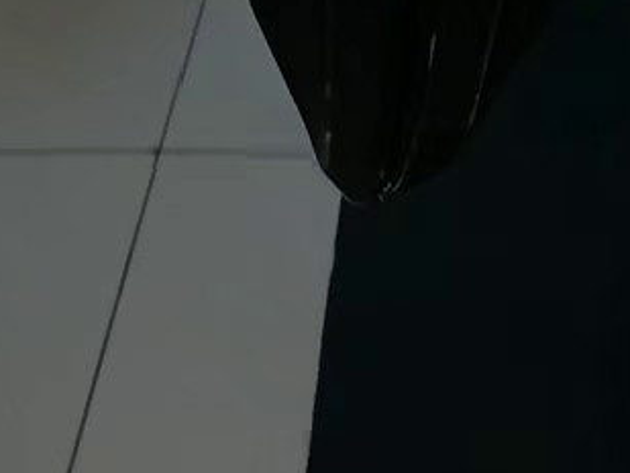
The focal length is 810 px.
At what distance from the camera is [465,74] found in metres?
0.080

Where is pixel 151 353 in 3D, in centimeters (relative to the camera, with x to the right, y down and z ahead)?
(-13.6, 9.8, 67.2)

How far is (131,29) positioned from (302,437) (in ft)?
1.687

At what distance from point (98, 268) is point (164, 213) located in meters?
0.079

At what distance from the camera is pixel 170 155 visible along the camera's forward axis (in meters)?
0.800

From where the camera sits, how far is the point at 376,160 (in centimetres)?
9.0

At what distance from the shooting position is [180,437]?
621 millimetres

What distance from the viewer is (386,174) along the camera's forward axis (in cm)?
9.2

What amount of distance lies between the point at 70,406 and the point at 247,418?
0.494 ft

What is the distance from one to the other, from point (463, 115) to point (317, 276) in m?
0.609

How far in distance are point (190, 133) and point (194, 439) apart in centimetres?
32.5

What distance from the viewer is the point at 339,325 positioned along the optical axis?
658 mm

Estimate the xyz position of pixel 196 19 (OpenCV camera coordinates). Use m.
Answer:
(-0.129, -0.236, 0.896)

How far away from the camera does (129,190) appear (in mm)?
784

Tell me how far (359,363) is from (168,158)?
30.2 centimetres

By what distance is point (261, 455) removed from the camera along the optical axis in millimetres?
602

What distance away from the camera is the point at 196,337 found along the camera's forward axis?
67.4cm

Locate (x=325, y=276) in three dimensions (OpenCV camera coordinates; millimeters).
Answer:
(9, 34, 690)
